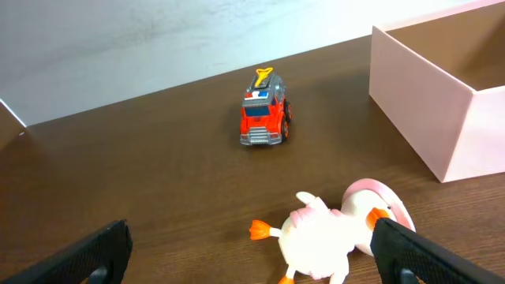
Which of the pink-and-white duck toy or the red toy fire truck could a straight wire from the camera reach using the shorter length? Return JSON. Answer: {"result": "the pink-and-white duck toy"}
From the camera's view, if a tape measure were pulled out from the pink-and-white duck toy to reach the gripper, which way would it extend, left or right? Return JSON. Answer: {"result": "left"}
With a depth crop keeping only points closer than some threshold, which of the red toy fire truck or the pink-and-white duck toy could be kept while the other is removed? Return JSON. Answer: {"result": "the pink-and-white duck toy"}
